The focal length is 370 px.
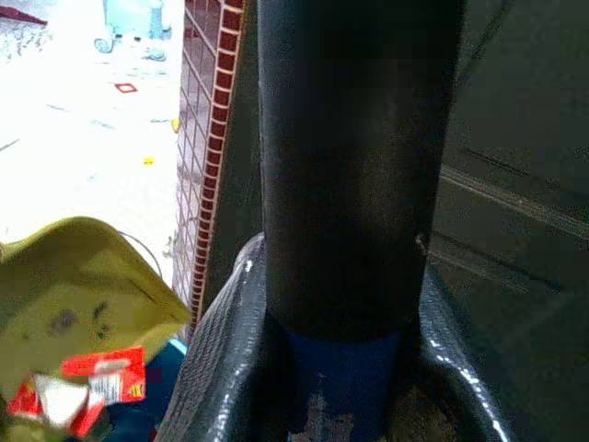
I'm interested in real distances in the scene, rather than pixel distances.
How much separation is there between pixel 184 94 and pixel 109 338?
0.369 metres

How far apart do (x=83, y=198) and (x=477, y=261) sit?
1.030m

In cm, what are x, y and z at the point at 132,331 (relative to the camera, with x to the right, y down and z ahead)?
(-24.5, 17.4, 56.7)

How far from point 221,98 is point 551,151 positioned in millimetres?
322

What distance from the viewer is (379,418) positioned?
6.6cm

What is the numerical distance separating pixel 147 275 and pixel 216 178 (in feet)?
0.693

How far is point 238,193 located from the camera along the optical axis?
0.460m

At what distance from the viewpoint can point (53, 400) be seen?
0.497m

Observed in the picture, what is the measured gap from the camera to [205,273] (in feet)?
1.908

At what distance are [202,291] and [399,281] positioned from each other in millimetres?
595

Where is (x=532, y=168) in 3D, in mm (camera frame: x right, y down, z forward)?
(237, -49, 373)

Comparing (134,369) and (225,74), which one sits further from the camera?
(134,369)

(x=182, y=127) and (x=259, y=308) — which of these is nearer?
(x=259, y=308)

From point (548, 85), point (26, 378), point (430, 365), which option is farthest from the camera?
point (26, 378)

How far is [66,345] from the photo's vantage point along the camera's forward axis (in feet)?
1.723

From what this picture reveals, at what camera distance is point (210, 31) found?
1.153 feet

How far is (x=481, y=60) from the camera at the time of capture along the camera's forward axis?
0.330 metres

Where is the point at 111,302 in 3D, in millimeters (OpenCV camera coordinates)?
(-269, 125, 550)

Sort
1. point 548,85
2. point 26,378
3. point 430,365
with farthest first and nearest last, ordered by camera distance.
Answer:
point 26,378 > point 548,85 > point 430,365

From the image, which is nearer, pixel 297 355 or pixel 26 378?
pixel 297 355

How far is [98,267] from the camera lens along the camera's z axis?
20.76 inches

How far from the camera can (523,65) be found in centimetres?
32.3
